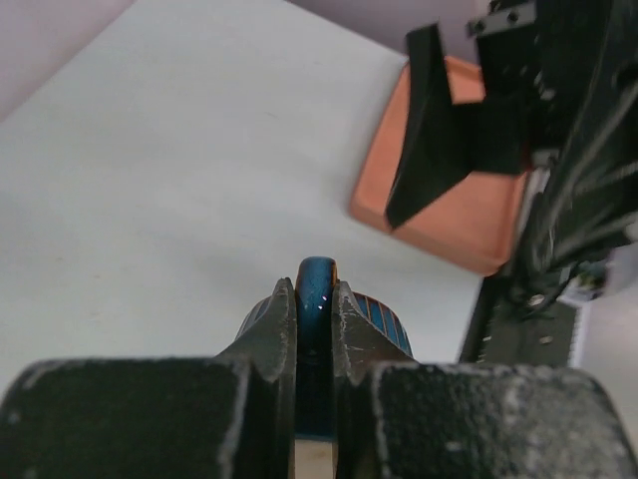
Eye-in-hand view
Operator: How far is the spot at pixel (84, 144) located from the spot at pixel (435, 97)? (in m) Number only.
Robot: 0.502
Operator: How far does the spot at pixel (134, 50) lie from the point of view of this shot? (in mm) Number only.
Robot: 610
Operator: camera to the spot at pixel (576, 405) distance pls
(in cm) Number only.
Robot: 3.2
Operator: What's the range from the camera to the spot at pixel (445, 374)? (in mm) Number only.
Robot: 34
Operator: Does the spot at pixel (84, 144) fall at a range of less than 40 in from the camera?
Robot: yes
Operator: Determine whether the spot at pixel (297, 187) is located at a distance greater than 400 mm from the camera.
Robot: yes
